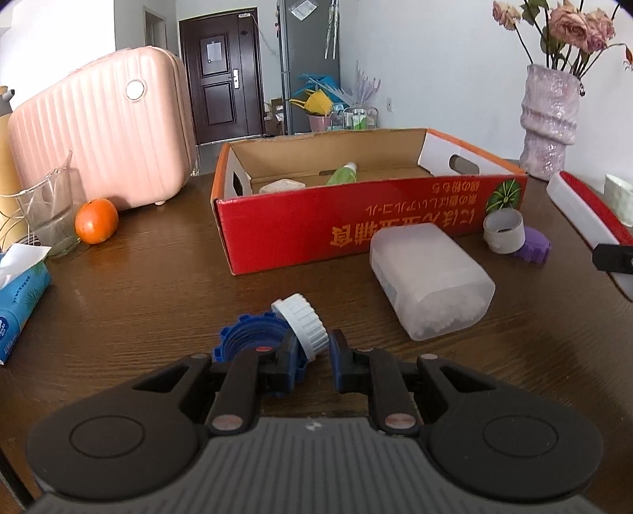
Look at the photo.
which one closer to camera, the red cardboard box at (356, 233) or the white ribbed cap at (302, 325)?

the white ribbed cap

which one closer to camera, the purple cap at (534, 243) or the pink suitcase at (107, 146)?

the purple cap

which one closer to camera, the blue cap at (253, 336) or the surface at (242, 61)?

the blue cap at (253, 336)

